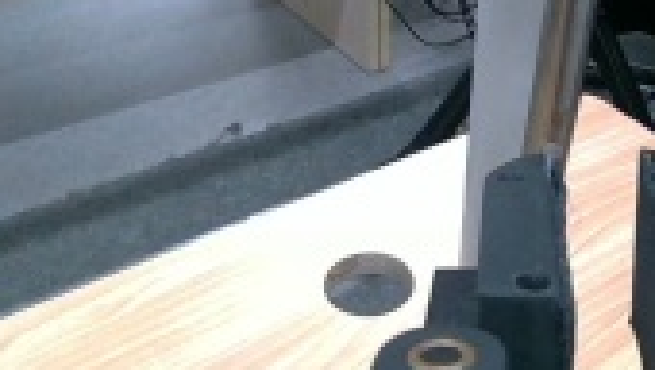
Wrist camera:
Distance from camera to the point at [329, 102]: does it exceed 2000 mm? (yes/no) no
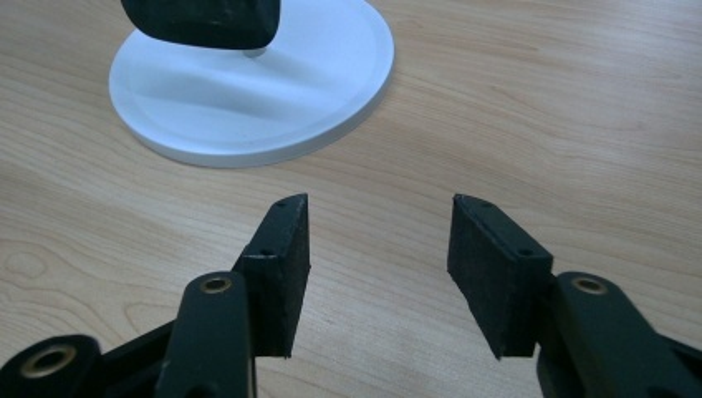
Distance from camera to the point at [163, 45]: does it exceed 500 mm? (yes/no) no
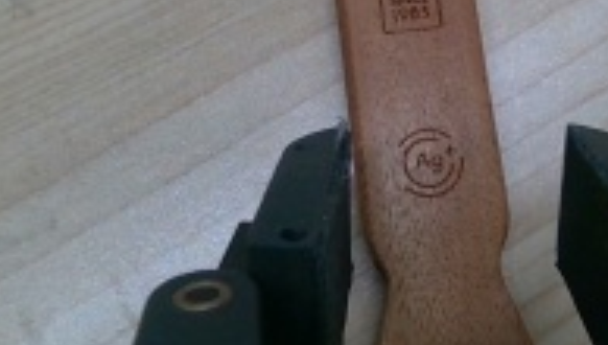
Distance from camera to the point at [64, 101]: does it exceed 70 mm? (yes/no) yes
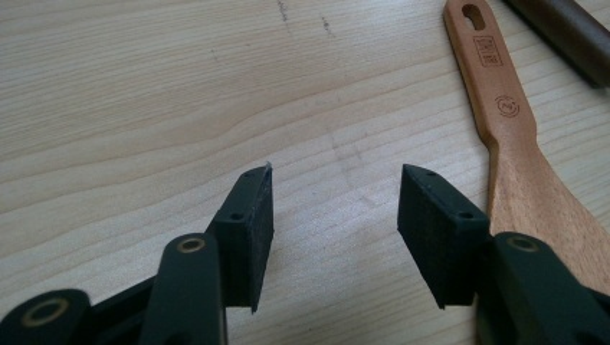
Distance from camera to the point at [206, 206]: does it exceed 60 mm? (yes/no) yes
